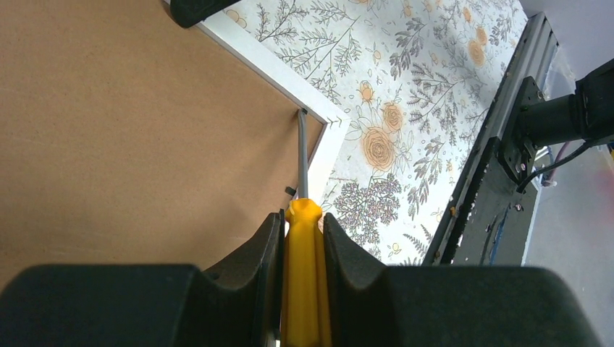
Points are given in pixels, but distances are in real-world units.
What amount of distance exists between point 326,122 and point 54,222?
0.175 m

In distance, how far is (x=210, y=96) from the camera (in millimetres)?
192

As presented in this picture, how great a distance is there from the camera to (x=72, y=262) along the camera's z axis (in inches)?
5.83

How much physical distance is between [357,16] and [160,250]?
0.272 meters

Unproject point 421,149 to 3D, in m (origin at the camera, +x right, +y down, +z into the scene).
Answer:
(0.119, -0.029, 0.325)

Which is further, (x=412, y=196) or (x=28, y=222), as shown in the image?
(x=412, y=196)

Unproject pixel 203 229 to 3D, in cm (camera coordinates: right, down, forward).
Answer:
(-6.1, 3.1, 18.1)

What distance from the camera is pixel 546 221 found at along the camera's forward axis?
463 mm

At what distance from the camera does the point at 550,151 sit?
0.508m

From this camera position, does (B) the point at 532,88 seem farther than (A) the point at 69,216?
Yes

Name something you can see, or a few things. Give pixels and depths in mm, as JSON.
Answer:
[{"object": "yellow screwdriver", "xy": [304, 290], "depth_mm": 100}]

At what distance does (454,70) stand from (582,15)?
16.69 inches

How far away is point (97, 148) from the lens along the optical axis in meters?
0.155

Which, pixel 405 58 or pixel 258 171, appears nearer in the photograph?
pixel 258 171

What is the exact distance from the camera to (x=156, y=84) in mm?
173

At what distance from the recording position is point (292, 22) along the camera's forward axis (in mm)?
257

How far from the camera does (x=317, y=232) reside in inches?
4.94

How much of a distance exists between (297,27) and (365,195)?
154 mm
